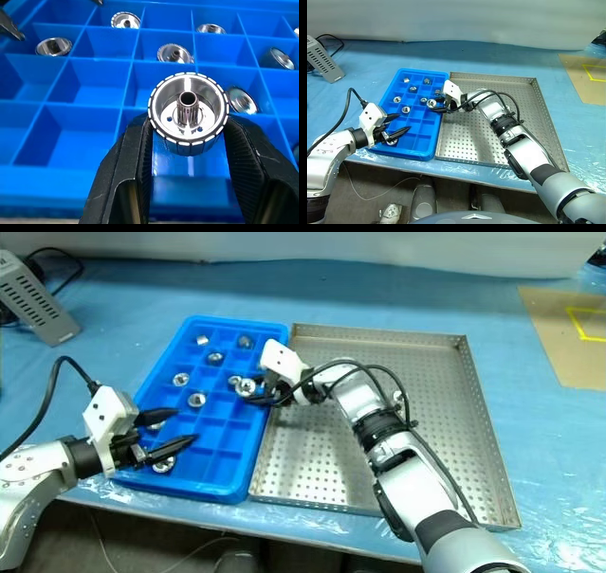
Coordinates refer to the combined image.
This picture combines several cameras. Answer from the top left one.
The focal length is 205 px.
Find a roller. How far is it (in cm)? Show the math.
Pixel: (188, 113)
Edges: (154, 130), (226, 94)
Size in pixels = √((226 − 154)² + (130 − 94)²) = 80 px
True size ≈ 3.6 cm
Distance from the camera = focal length × true size / size in pixels = 205 × 3.6 / 80 = 9.2 cm
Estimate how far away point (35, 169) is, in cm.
9.7
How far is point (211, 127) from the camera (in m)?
0.084
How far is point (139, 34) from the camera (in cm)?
20.4
